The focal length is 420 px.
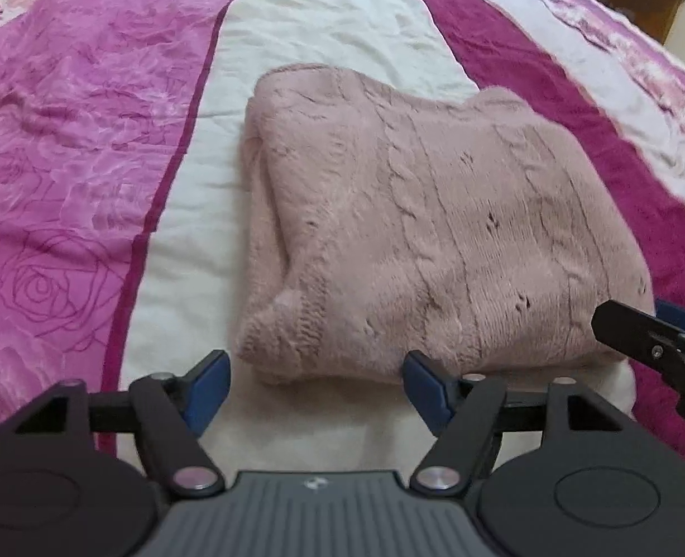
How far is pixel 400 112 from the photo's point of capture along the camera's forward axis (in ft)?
0.816

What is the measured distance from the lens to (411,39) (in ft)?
1.457

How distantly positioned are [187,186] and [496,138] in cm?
19.1

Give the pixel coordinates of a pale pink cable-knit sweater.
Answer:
(429,226)

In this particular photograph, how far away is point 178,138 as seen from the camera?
27.1cm

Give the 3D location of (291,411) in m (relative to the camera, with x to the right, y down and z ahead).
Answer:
(-0.021, 0.056, 0.168)

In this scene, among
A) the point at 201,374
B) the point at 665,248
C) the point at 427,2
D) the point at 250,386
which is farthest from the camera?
the point at 427,2

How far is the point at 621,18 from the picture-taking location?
911 millimetres

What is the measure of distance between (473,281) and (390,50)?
35.6 cm

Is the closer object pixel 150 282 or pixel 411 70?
pixel 150 282

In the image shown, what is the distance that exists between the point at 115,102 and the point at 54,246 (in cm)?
17.5

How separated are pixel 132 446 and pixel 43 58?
42.0 centimetres

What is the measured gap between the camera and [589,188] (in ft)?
0.659

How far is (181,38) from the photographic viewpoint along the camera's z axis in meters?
0.381

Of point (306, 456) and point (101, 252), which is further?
point (101, 252)

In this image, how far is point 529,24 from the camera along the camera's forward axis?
58.3 centimetres

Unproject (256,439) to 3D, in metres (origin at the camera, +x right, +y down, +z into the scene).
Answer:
(-0.034, 0.066, 0.158)

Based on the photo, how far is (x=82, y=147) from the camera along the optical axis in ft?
0.809

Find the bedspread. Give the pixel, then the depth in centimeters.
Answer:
[32, 181], 21.4 centimeters
